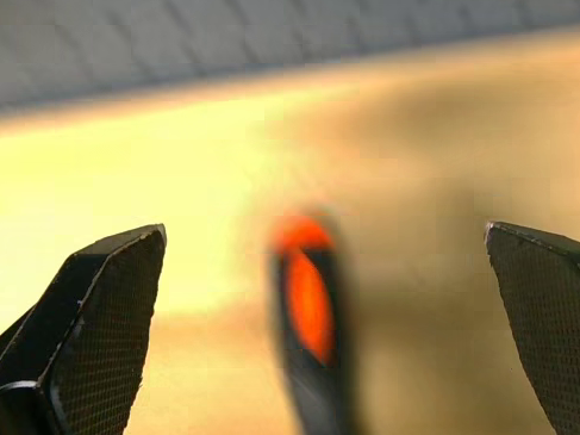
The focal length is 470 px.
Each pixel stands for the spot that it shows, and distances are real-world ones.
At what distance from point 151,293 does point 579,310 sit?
7.6cm

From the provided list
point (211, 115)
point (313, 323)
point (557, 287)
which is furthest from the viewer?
point (211, 115)

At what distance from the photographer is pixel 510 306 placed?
0.313 feet

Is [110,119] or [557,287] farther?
[110,119]

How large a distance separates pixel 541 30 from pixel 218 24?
0.514 ft

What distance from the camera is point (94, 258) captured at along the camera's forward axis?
74 millimetres

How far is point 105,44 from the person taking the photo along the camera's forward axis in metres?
0.225

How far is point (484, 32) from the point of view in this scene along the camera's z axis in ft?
0.734

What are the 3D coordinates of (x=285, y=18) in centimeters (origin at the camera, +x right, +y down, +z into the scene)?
(-0.2, -9.4, 21.6)

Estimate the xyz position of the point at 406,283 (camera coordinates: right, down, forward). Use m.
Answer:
(0.043, 0.024, 0.174)

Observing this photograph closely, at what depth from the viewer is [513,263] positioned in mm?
93

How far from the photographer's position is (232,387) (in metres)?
0.161

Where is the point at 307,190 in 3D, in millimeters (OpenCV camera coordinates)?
(7, -12, 198)

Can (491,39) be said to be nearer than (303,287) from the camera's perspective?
No

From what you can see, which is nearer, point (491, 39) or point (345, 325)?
point (345, 325)

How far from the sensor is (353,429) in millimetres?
155

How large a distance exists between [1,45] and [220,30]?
109mm

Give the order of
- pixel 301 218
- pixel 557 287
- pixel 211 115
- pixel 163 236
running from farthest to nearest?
1. pixel 211 115
2. pixel 301 218
3. pixel 163 236
4. pixel 557 287

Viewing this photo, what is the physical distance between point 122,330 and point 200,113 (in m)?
0.163

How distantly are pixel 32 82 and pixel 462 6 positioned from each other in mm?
222

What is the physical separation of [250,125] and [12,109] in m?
0.139

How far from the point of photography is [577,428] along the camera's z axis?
0.240ft

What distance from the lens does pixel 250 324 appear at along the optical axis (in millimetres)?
170
